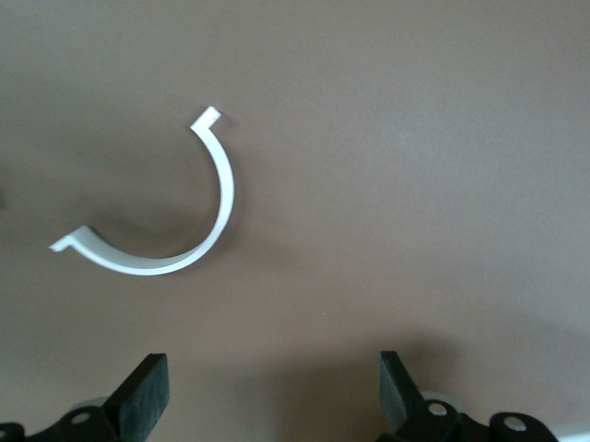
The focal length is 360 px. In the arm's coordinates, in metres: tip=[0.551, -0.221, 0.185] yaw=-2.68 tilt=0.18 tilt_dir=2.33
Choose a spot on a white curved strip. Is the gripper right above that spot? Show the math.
White curved strip: at (83, 239)
Spot straight below the gripper: (276, 236)
Gap right in the picture ≈ -0.177 m
Gap up in the picture ≈ 0.009 m
Picture right, in the arm's axes = (cos(yaw), sin(yaw)) = (cos(-2.68), sin(-2.68)) = (-0.895, -0.445)
Picture up, in the arm's axes = (-sin(yaw), cos(yaw)) = (0.445, -0.895)
Move = gap right × picture right + gap up × picture up = -0.177 × (-0.895, -0.445) + 0.009 × (0.445, -0.895) = (0.162, 0.071) m
Goal = tip + move = (0.551, -0.221) + (0.162, 0.071) = (0.713, -0.150) m
Distance to move = √(0.162² + 0.071²) = 0.177 m
Lined up (within 0.02 m)? 0.177 ≥ 0.02, so no
